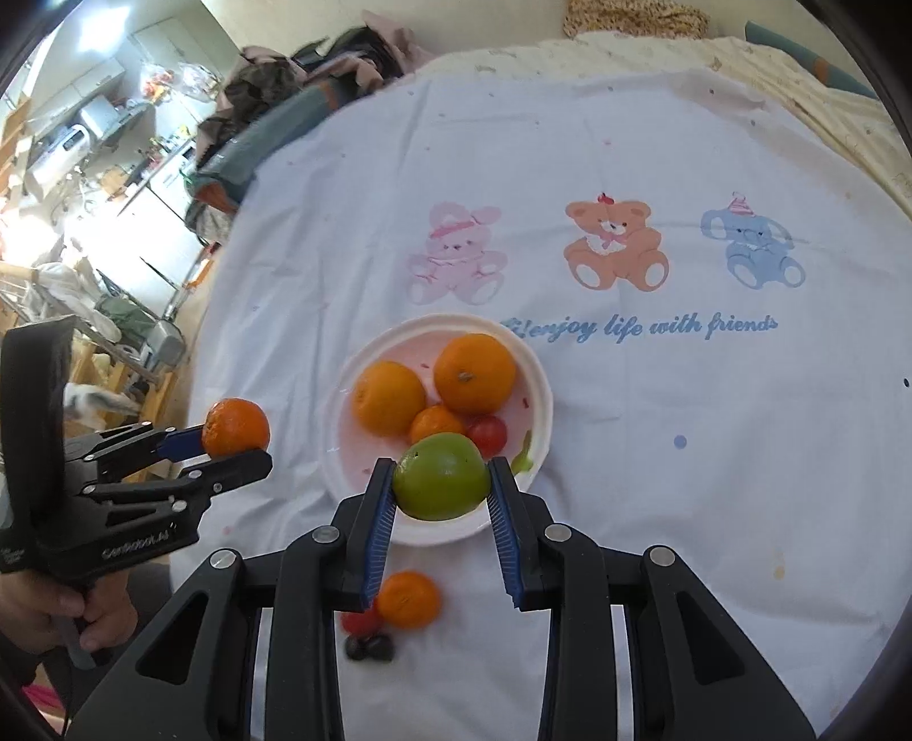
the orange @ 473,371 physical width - 6cm.
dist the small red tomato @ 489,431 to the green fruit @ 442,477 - 15cm.
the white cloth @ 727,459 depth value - 18cm.
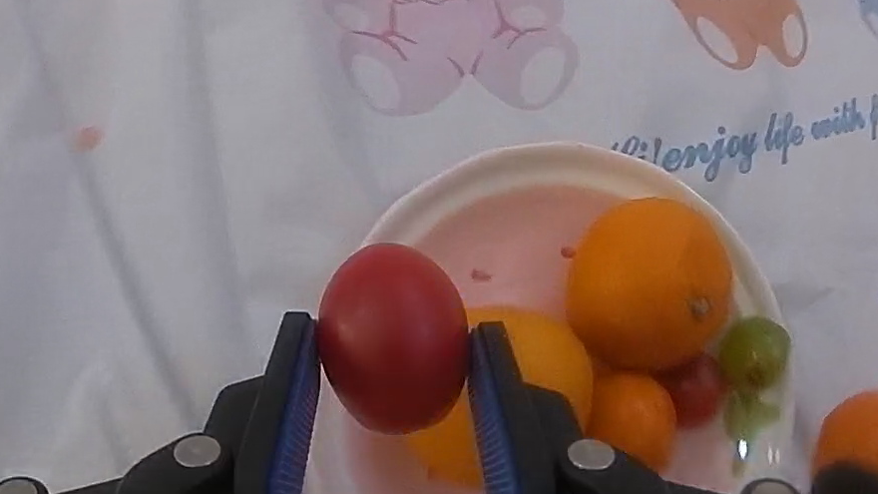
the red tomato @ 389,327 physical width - 3cm.
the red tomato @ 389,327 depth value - 11cm.
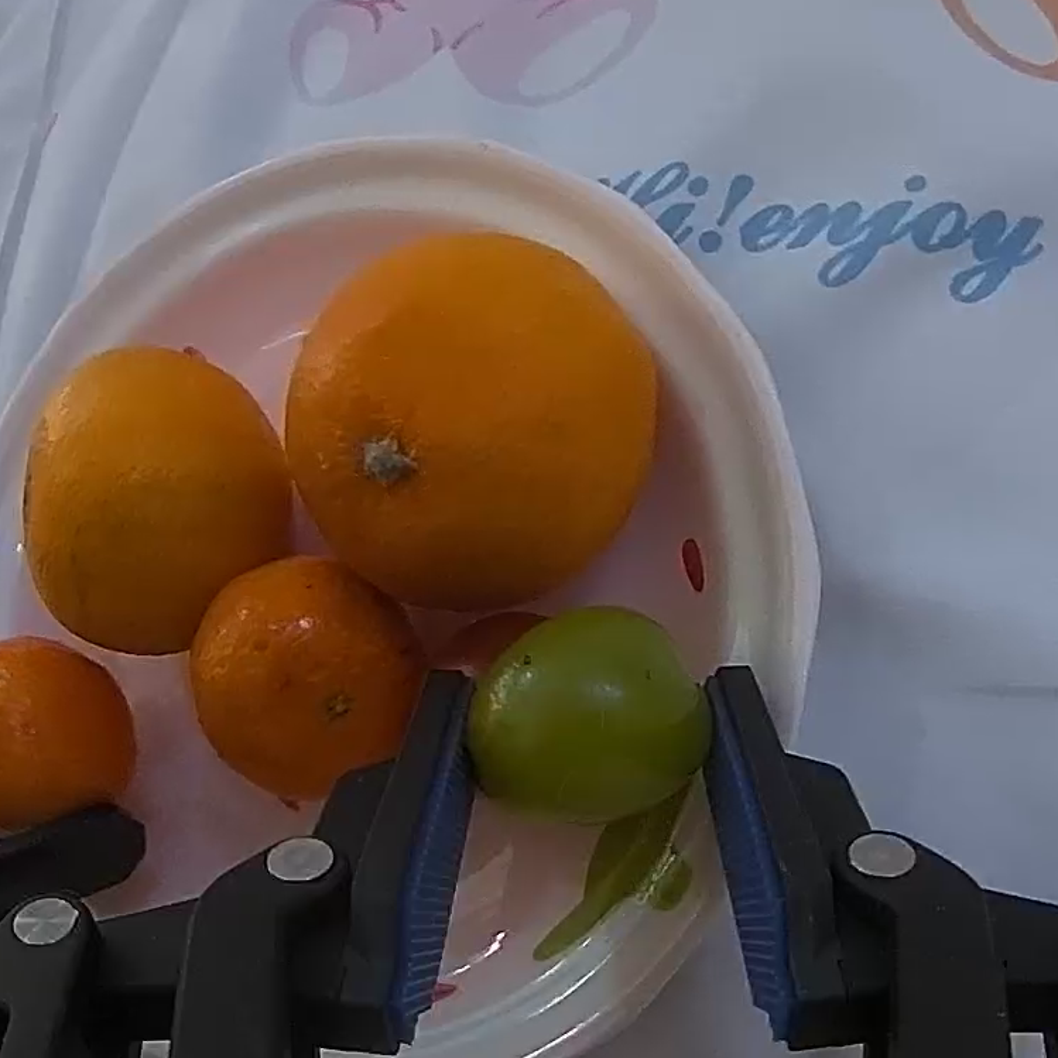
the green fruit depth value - 11cm.
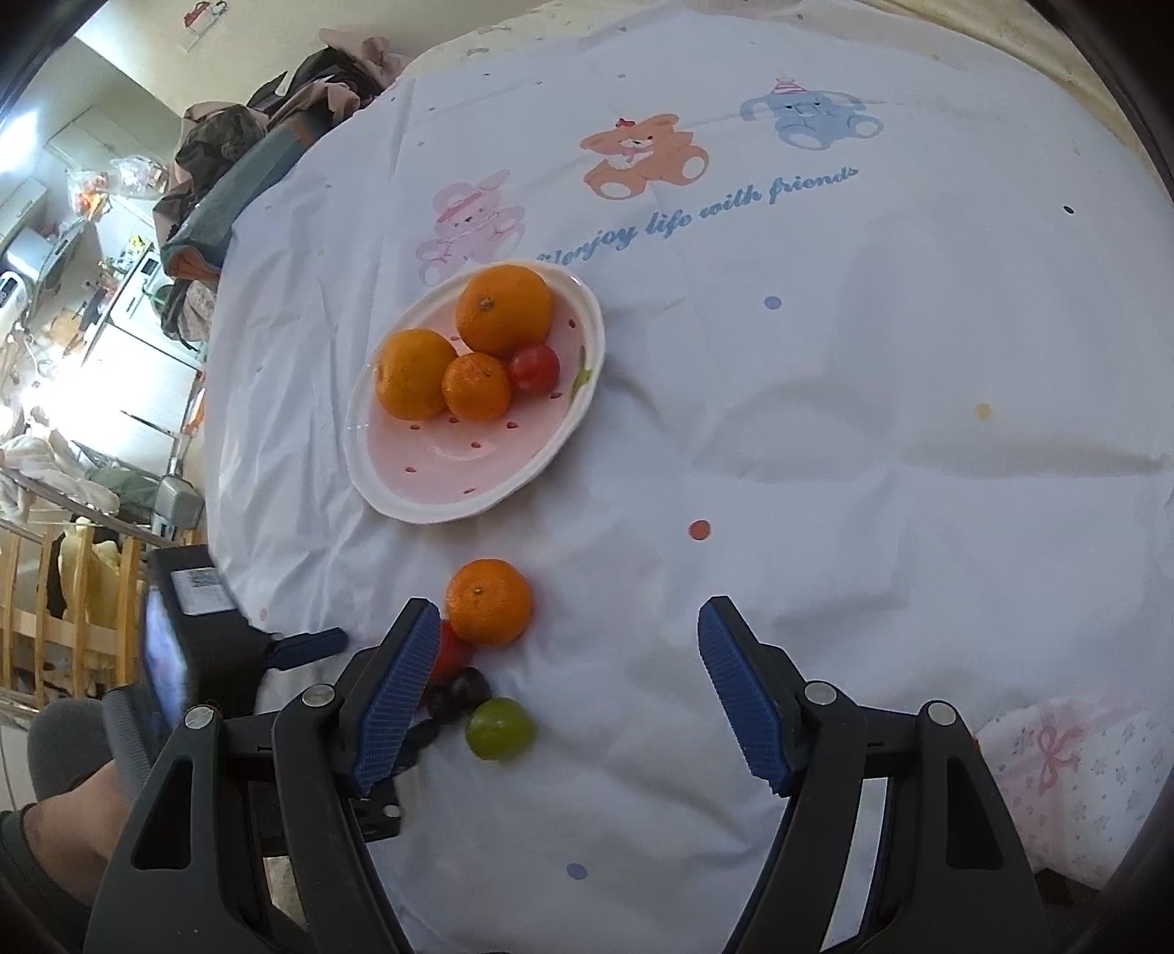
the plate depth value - 28cm.
